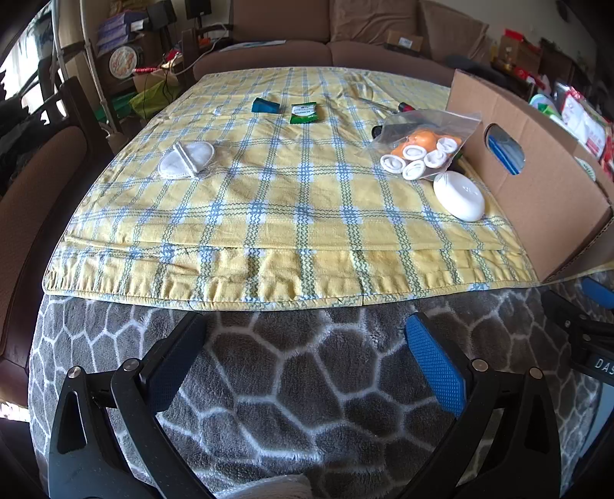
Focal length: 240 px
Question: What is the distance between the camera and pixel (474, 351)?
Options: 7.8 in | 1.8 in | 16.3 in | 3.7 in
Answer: 3.7 in

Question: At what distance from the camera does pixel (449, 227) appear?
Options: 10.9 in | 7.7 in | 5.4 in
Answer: 5.4 in

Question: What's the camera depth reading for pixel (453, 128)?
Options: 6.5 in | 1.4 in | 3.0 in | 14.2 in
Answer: 6.5 in

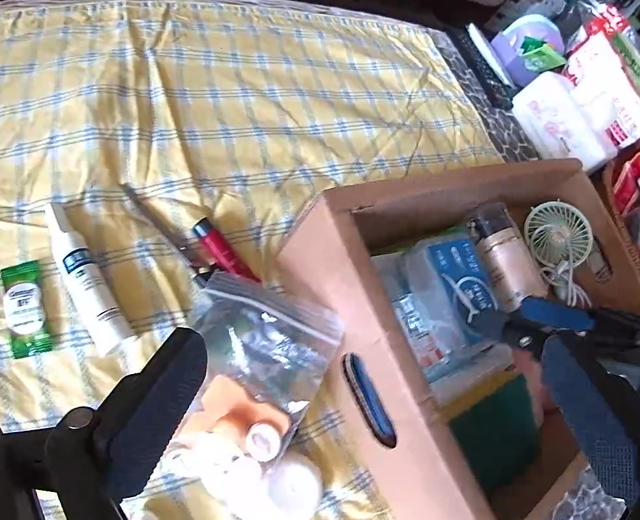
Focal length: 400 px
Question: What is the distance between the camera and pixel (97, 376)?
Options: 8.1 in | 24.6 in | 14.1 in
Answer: 8.1 in

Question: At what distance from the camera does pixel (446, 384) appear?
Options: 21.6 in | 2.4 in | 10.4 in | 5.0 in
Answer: 10.4 in

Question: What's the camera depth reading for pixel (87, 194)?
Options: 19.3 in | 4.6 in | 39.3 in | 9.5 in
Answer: 9.5 in

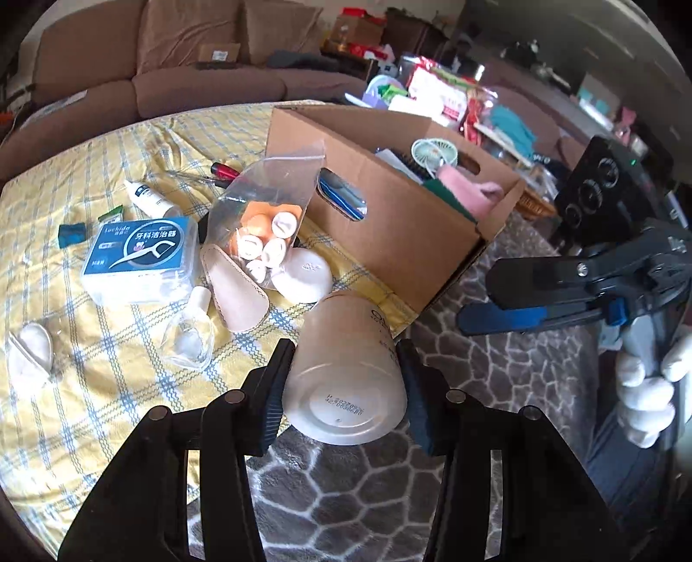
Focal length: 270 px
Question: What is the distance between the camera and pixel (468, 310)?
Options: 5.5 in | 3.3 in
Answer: 5.5 in

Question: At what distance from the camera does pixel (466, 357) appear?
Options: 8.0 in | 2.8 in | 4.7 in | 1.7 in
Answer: 8.0 in

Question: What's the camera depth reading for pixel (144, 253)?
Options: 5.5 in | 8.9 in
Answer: 5.5 in

